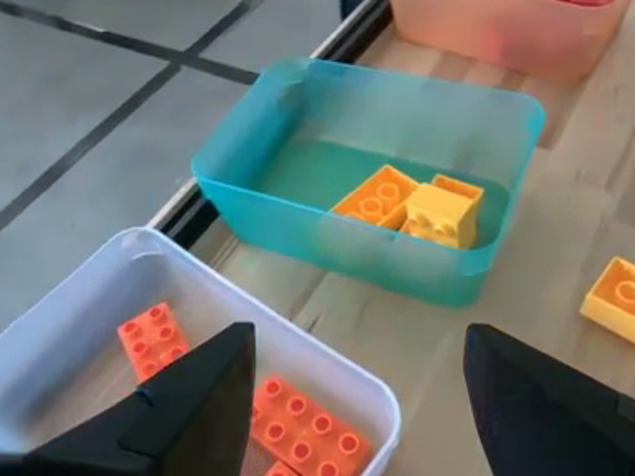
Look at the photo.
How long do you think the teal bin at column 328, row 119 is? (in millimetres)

196 millimeters

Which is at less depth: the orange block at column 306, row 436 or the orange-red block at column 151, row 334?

the orange block

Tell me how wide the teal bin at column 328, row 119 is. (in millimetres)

136 millimeters

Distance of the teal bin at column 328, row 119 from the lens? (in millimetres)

410 millimeters

